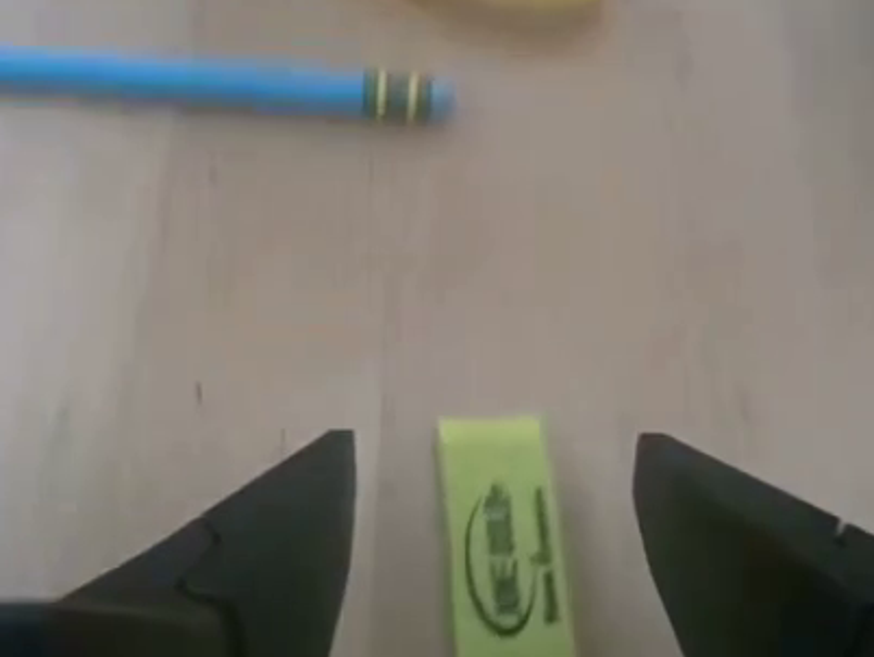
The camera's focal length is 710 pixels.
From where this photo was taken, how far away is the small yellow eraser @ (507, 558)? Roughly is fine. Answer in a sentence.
It's about 122 millimetres away.

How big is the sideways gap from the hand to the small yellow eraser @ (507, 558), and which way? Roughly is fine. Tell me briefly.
3 millimetres right, approximately.

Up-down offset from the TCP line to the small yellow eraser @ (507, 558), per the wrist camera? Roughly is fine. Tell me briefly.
A correction of 18 millimetres down.

